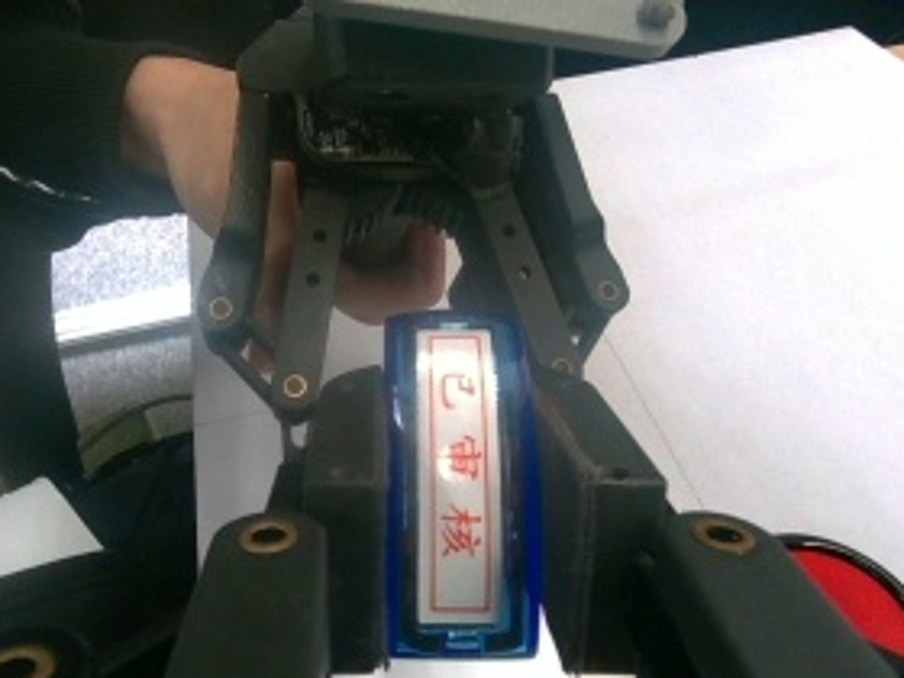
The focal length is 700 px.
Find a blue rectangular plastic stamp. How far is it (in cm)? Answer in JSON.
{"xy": [463, 447], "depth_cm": 9.4}
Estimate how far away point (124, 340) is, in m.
1.399
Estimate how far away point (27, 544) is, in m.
0.312
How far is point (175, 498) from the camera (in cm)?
38.7
